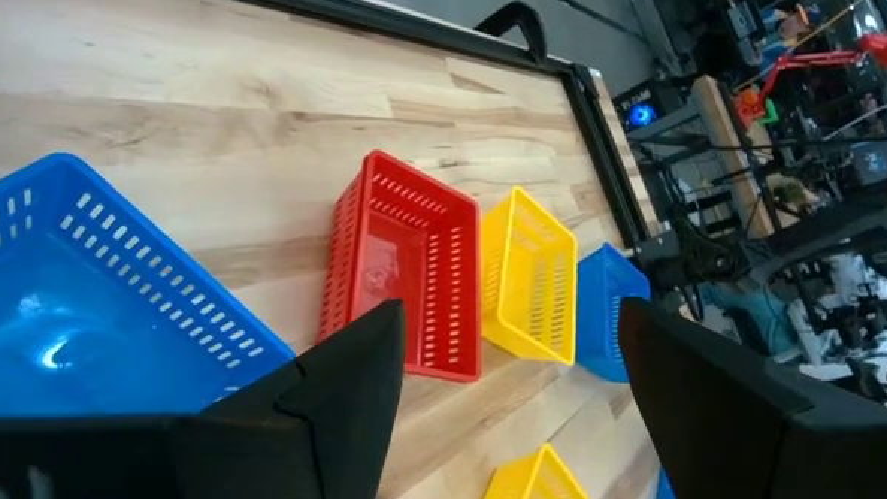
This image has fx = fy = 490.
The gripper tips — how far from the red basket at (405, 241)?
The red basket at (405, 241) is 32.5 centimetres away.
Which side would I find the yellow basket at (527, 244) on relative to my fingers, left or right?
I'd say right.
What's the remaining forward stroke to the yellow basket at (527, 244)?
41.8 centimetres along the approach axis.
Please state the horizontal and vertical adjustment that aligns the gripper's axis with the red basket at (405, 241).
To center the red basket at (405, 241) on the tool axis, the gripper moves 6.6 centimetres to the left and 9.5 centimetres down.
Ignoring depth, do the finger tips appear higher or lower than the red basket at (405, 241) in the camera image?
In the camera image, the finger tips appear lower than the red basket at (405, 241).
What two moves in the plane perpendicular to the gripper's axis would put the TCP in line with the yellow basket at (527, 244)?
Move the gripper 5.7 centimetres to the right and 14.1 centimetres down.
